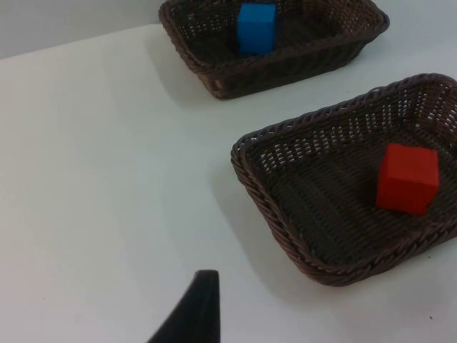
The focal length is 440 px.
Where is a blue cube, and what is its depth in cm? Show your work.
Location: (255, 19)
Edge pixels: (237, 29), (274, 29)
Size in the image = 274 - 237 = 37 px
Physical size: about 5.1 cm
Distance from the camera = focal length * physical size / size in the image = 440 * 5.1 / 37 = 60.6 cm
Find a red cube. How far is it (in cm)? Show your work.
Location: (408, 178)
Edge pixels: (403, 211), (413, 147)
Size in the image = sqrt((413 - 403)^2 + (211 - 147)^2) = 65 px
Physical size: about 6.6 cm
Distance from the camera = focal length * physical size / size in the image = 440 * 6.6 / 65 = 44.7 cm
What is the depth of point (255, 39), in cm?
62.0
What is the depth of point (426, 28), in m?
0.712
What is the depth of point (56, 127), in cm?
57.8
